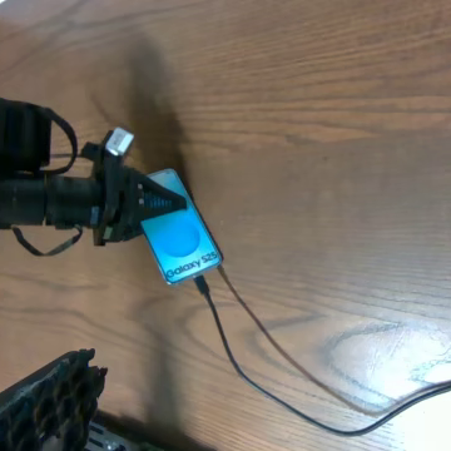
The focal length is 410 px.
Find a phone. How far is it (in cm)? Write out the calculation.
Position in the image: (186, 251)
Edges: (146, 238), (198, 213)
Size in the image = sqrt((198 - 146)^2 + (238 - 213)^2) = 58 px
True size ≈ 6.8 cm
Distance from the camera = focal length * true size / size in the image = 410 * 6.8 / 58 = 48.1 cm
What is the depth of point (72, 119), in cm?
66.8
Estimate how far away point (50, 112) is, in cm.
44.2
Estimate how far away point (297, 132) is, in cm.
44.0
